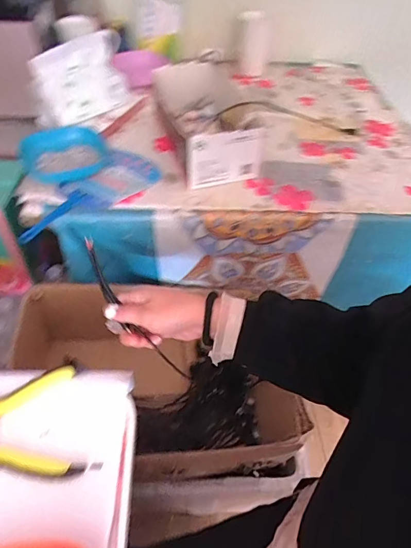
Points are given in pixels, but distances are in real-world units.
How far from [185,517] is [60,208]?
65.7cm

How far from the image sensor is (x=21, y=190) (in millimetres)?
624

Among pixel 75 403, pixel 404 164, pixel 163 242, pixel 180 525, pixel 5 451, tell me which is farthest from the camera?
pixel 180 525

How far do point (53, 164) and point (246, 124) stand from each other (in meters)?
0.340

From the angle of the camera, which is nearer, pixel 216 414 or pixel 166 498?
pixel 166 498

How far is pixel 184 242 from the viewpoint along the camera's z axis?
0.630 m

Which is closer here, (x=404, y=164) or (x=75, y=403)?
(x=75, y=403)

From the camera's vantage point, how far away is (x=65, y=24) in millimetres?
749

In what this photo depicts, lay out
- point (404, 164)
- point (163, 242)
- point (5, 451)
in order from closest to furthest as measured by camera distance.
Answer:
point (5, 451), point (163, 242), point (404, 164)

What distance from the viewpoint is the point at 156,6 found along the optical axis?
0.814 m

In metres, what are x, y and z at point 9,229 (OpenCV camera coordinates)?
(-0.362, -0.082, 0.718)

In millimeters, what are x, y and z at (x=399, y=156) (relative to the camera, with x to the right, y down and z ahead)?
(357, -217, 716)

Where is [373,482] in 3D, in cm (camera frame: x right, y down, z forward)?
(13.5, 16.9, 31.4)

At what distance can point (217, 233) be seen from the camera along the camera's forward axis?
2.033 ft

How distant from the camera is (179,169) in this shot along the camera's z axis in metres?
0.652

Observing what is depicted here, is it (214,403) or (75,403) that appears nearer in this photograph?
(75,403)

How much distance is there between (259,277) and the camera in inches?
28.19

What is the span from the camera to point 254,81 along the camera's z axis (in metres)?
0.852

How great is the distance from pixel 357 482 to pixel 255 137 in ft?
1.569

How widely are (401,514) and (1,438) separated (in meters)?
0.365

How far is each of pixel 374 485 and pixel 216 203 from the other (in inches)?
16.96

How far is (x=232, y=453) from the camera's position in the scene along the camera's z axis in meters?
0.585

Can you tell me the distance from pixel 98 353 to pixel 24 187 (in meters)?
0.362
